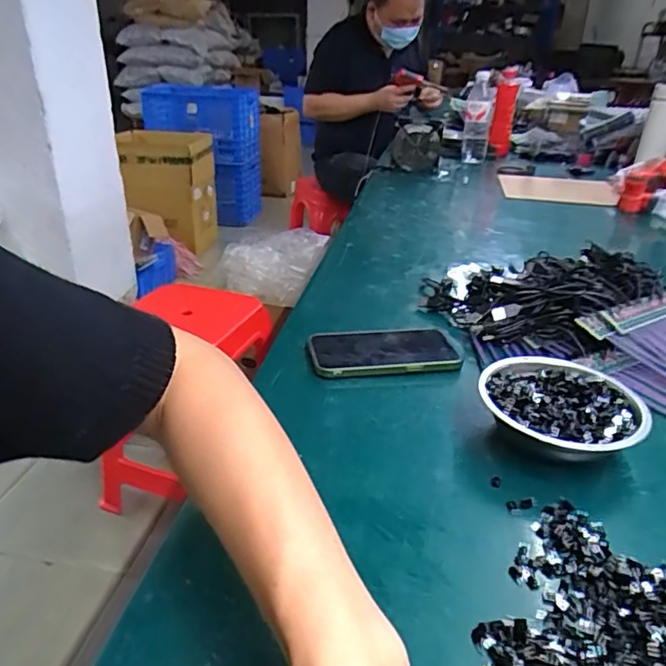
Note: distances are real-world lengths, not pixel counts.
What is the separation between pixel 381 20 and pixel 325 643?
2.784 metres

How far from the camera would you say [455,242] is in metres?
0.966

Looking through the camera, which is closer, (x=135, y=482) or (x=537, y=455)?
(x=537, y=455)

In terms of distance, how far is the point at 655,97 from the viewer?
126.4 cm

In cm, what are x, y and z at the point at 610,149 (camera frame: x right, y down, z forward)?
(76.3, -50.5, 153.7)

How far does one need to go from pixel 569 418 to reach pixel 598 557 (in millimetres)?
116

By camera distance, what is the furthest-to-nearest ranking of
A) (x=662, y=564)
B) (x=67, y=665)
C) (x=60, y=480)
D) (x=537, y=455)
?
(x=60, y=480) > (x=67, y=665) > (x=537, y=455) > (x=662, y=564)

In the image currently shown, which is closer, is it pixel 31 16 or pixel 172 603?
pixel 172 603

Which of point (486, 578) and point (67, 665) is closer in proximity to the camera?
point (486, 578)

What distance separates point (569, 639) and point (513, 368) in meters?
0.242

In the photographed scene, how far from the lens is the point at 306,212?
2.758 meters

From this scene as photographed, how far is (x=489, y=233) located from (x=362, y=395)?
2.090 ft

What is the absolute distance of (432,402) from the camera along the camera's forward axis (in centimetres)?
51.1

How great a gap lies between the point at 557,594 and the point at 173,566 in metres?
0.228

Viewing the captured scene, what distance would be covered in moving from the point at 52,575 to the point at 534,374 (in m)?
1.178

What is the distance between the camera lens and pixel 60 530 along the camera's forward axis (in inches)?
52.40

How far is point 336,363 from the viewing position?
54.5cm

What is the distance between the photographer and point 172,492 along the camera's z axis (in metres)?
1.240

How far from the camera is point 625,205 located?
3.865ft

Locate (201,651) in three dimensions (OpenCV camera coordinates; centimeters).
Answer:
(-6.8, 16.5, 28.9)

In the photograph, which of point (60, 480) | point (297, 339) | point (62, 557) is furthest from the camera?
point (60, 480)

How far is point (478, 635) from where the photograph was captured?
0.306m

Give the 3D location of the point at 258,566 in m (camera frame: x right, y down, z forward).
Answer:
(-0.034, 0.105, 0.251)
